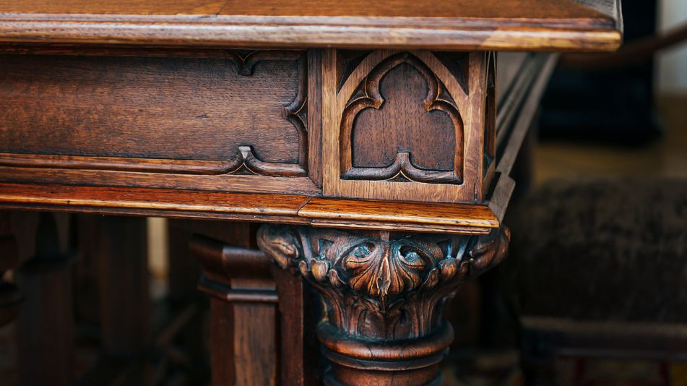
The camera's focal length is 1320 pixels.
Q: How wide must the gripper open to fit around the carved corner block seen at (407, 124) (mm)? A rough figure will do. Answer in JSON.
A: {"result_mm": 116}
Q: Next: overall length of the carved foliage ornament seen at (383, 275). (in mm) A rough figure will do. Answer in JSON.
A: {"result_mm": 170}
